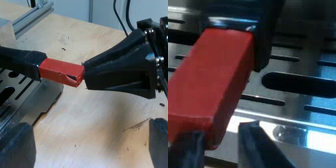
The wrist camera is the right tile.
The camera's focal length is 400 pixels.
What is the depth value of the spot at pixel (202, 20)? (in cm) 16.0 cm
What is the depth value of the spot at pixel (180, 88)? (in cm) 12.8 cm
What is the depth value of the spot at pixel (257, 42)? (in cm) 15.4 cm
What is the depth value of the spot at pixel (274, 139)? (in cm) 25.9 cm
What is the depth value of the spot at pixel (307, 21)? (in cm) 34.3 cm
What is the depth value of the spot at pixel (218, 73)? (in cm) 13.2 cm
